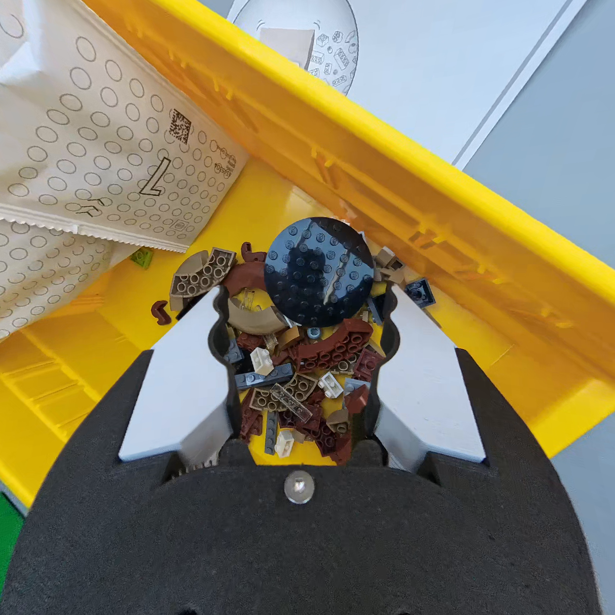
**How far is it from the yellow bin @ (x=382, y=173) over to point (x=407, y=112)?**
Just about 0.108m.

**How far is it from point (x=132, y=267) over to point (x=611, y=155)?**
Just about 0.309m.

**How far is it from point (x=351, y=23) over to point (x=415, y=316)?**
Just about 0.173m.

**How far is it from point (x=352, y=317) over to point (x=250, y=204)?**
Just about 0.104m.

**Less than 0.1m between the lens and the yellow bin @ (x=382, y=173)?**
yes

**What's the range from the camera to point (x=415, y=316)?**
I'd estimate 0.104m.

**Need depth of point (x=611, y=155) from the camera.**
About 0.130m from the camera.

